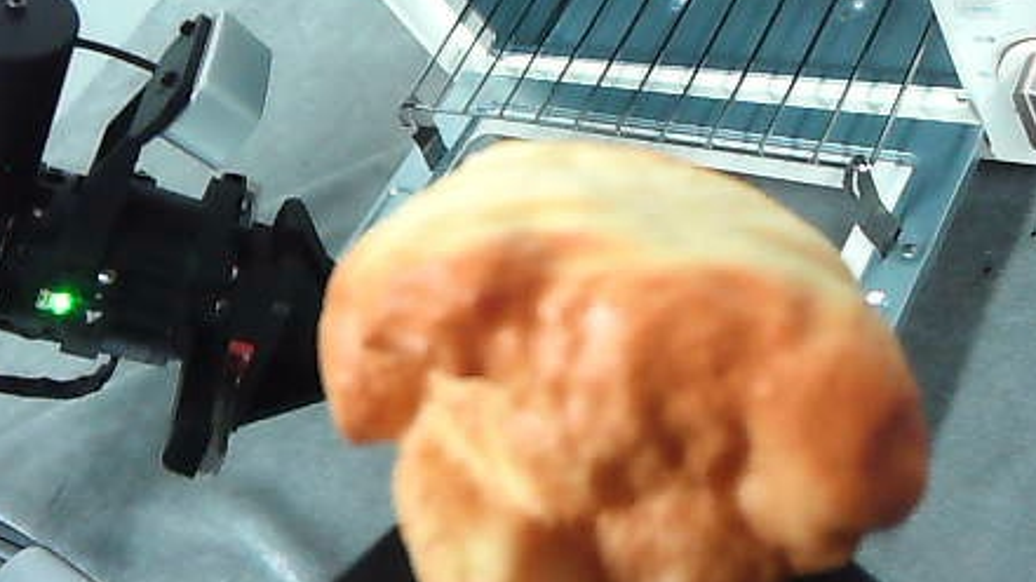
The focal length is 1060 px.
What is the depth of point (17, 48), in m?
0.295
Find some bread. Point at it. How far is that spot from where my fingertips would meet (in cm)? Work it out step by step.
Where the fingertips would meet: pixel (605, 464), depth ≈ 12.3 cm
Bread: pixel (642, 390), depth ≈ 7.4 cm
Ahead = object depth - fingertip depth = 7.4 - 12.3 = -4.9 cm
Right of the fingertips ≈ 0.2 cm
Down from the fingertips ≈ -1.7 cm
Total distance = √(ahead² + right² + down²) = √((-4.9)² + 0.2² + (-1.7)²) = 5.2 cm
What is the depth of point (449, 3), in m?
0.528
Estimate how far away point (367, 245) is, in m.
0.086
